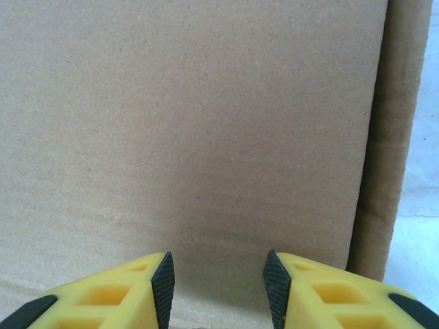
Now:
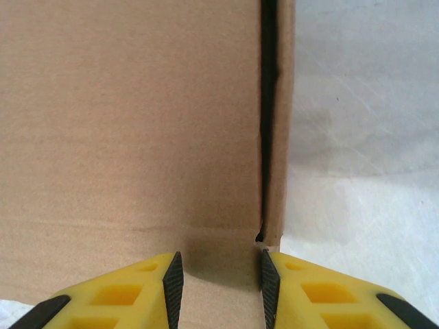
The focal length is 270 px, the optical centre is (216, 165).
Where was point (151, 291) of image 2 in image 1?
on the gripper
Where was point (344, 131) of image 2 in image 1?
[434, 170]
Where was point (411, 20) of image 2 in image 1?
out of view
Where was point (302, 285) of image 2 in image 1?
on the gripper
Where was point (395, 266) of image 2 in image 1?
out of view
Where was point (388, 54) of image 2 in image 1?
out of view
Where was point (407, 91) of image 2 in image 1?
out of view
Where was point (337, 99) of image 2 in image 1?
[424, 139]
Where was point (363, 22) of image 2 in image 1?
out of view
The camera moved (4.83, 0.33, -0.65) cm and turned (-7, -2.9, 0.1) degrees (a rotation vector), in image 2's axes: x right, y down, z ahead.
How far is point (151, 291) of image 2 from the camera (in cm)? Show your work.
Same point in image 1: it moves with the camera, so can't triangulate
Estimated depth ≈ 6.4 cm
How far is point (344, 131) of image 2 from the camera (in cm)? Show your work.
Same point in image 1: (434, 170)
Lens distortion: small
Without the rotation = (434, 170) rotated by (7, 2.9, -0.1) degrees = (459, 136)
Disparity in x = 459 − 344 = 115 px
Pixels from centre = 459 − 216 = 243 px
Depth = (focal length × move right − pixels from centre × move ahead) ÷ disparity = (270 × 4.83 − 243 × (-0.65)) ÷ 115 = (1304.1 − (-157.95)) ÷ 115 = 1462.05 ÷ 115 = 12.7 cm
